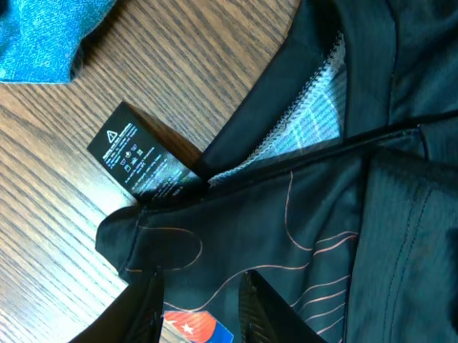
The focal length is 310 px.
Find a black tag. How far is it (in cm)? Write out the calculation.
Position in the image: (155, 176)
Opposite edges: (103, 125), (175, 196)
Span in pixels = sqrt((175 - 103)**2 + (196 - 125)**2) = 101 px
Actual span ~ 4.6 cm
Depth = focal length * actual span / span in pixels = 310 * 4.6 / 101 = 14.1 cm
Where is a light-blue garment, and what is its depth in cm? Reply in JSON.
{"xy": [12, 38], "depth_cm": 11.6}
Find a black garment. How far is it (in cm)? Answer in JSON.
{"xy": [364, 223], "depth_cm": 12.7}
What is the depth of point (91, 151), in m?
0.145
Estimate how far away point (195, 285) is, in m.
0.147
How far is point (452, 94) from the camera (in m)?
0.113
